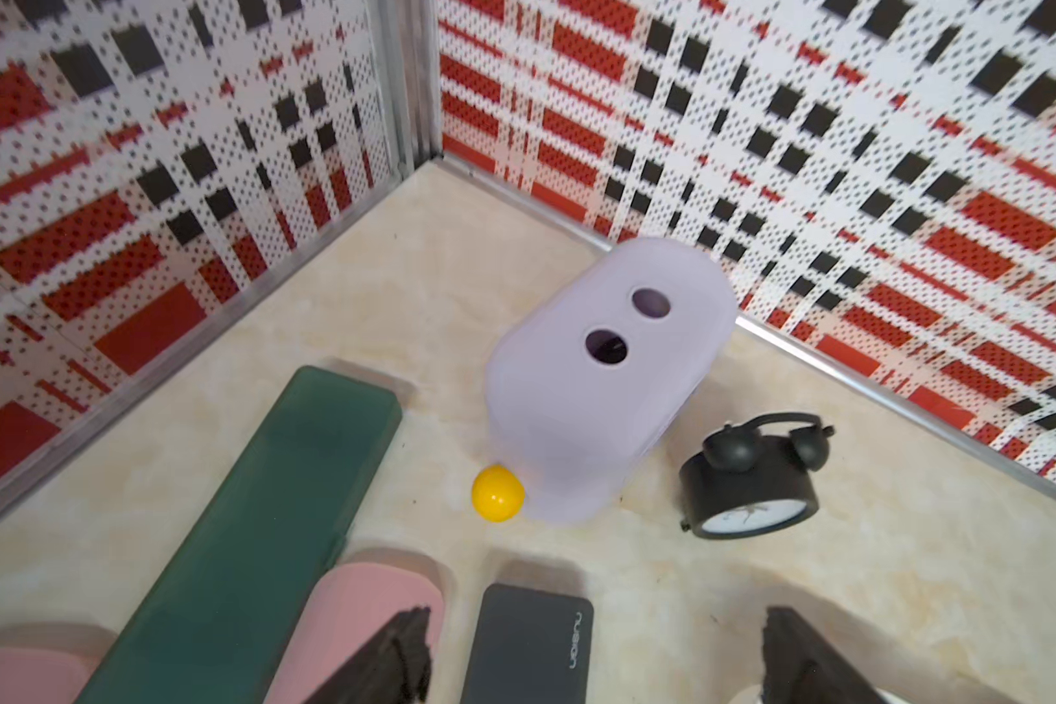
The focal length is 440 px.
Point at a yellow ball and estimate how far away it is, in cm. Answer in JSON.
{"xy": [496, 493], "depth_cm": 24.6}
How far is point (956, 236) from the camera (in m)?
0.36
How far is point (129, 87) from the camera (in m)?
0.25
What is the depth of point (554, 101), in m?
0.42
